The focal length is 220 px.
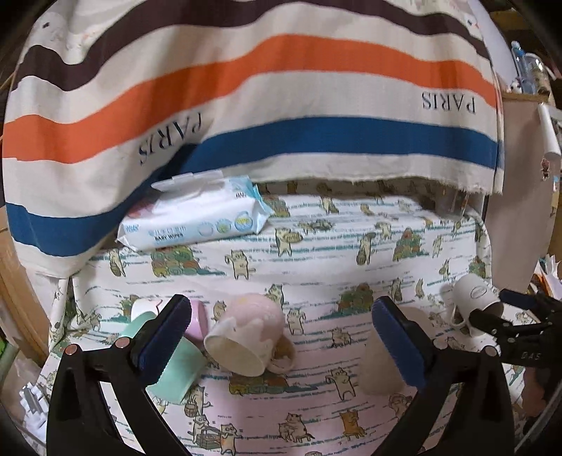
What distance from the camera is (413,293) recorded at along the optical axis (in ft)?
1.216

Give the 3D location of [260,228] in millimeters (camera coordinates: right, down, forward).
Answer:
(-26, -8, 291)

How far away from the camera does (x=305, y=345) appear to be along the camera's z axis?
288 mm

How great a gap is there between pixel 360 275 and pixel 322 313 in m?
0.091

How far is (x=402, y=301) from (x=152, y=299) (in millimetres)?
454

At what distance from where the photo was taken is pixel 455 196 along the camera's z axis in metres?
0.331

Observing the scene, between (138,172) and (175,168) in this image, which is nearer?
(138,172)

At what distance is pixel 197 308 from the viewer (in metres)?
0.275

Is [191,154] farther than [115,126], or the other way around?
[191,154]

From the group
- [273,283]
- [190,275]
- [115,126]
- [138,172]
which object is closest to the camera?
[115,126]

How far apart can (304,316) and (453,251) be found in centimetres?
37.5

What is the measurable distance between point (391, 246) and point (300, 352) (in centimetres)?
22.8

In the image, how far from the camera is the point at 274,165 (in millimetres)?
347

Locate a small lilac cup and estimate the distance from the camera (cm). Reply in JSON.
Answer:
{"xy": [198, 317], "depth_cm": 26.8}

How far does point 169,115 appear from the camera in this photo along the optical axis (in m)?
0.225

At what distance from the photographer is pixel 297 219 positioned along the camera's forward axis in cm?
35.2

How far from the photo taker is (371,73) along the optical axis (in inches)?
9.97

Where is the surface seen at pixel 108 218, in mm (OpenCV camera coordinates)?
(-226, -21, 220)
